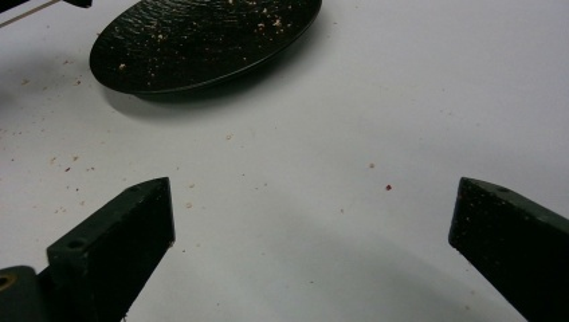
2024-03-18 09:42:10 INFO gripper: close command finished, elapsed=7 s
How far is the surface at <124, 51> from me, looking through this camera? A rough figure will do.
26 cm.

Depth to the plate at <201, 40>, please. A rough figure will do.
26 cm.

which is deeper the surface at <562, 207> or the surface at <432, 95>
The surface at <432, 95>.

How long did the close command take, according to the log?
7 s

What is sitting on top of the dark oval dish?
Small pale crumbs

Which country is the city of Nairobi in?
Kenya

Is the surface at <43, 211> nearer the camera than the surface at <401, 243>, or is it the reverse?
The surface at <401, 243>.

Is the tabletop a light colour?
Yes, it's light

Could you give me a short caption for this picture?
A dark dish sits on a messy white surface between two black gripper jaws.

